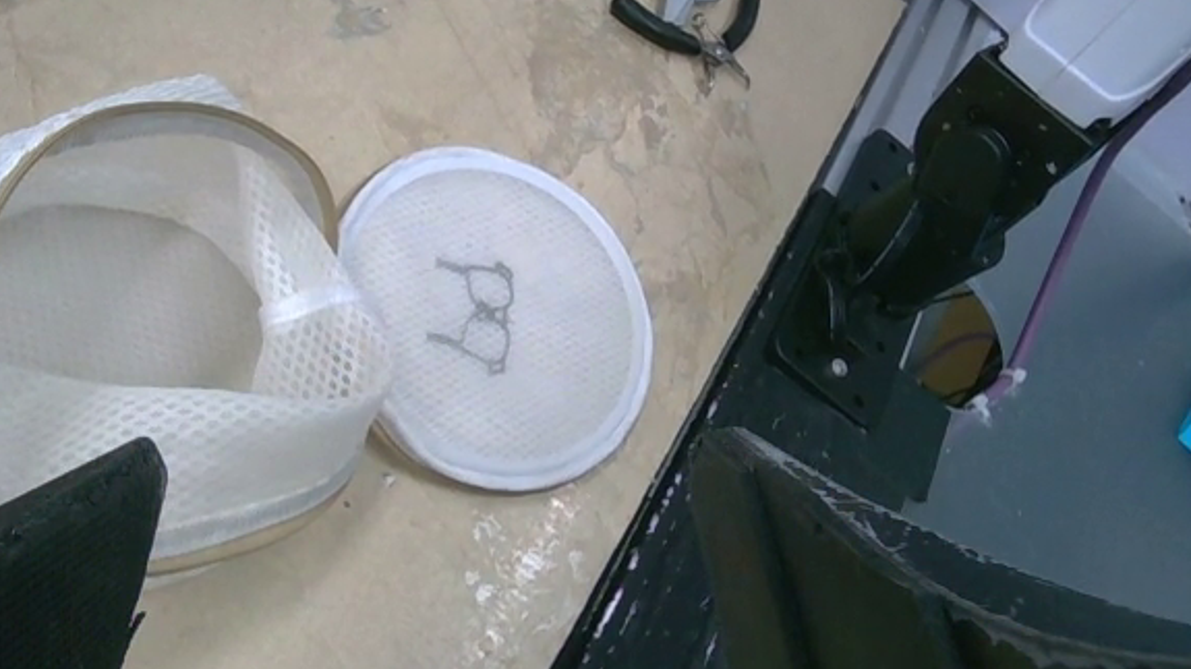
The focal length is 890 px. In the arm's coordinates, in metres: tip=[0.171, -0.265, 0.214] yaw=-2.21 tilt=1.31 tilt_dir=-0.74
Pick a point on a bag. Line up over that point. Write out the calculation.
Bag: pixel (92, 297)
Spot straight below the gripper: (251, 608)
Gap right in the image ≈ -0.074 m
Gap up in the image ≈ 0.107 m
Image right, in the arm's axes = (cos(yaw), sin(yaw)) = (cos(-2.21), sin(-2.21)) = (-0.597, -0.803)
Image up, in the arm's axes = (-sin(yaw), cos(yaw)) = (0.803, -0.597)
Move = gap right × image right + gap up × image up = -0.074 × (-0.597, -0.803) + 0.107 × (0.803, -0.597) = (0.130, -0.004) m
Goal = tip + move = (0.171, -0.265) + (0.130, -0.004) = (0.301, -0.269) m
Length of the move = √(0.130² + (-0.004)²) = 0.130 m
Lined up before moving (within 0.02 m)? 0.130 ≥ 0.02, so no
